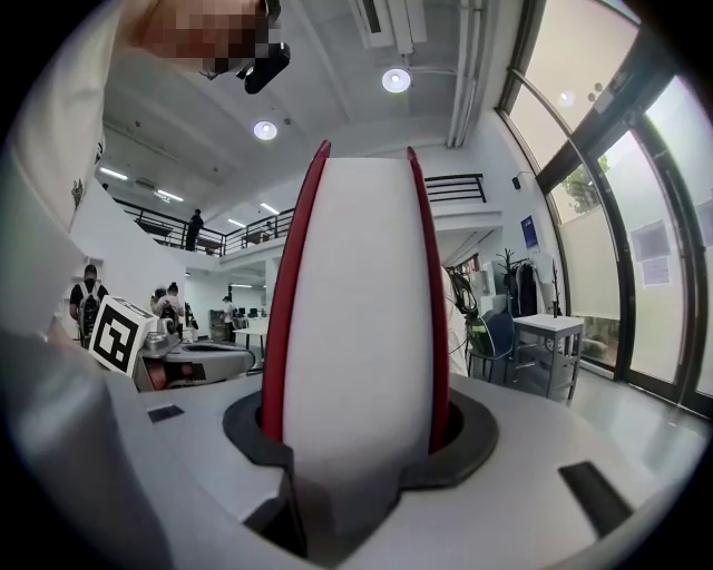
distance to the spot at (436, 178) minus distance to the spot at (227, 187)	-1.81m
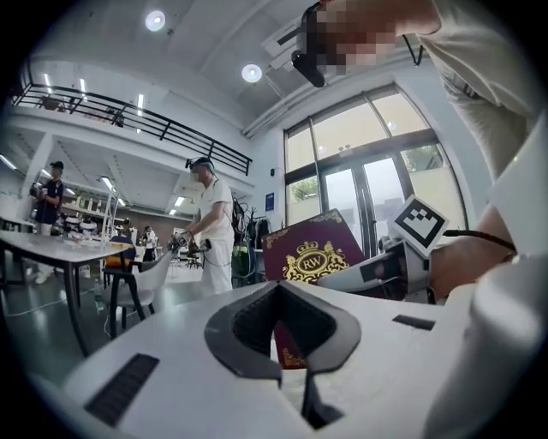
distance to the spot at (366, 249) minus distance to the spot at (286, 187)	-1.45m
